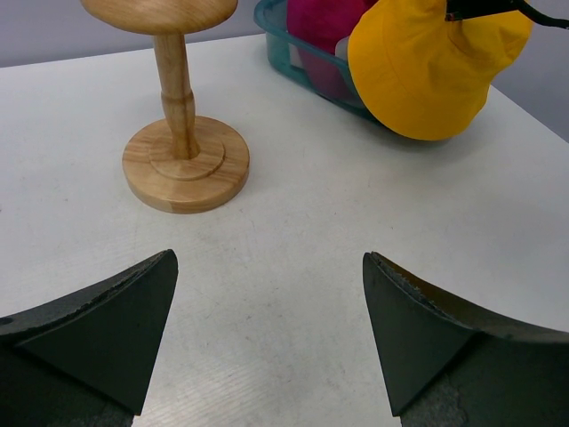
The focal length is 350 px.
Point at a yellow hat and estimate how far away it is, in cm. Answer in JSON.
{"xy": [423, 70], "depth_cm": 41.9}
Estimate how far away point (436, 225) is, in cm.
44.5
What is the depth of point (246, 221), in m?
0.412
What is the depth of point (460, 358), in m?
0.068
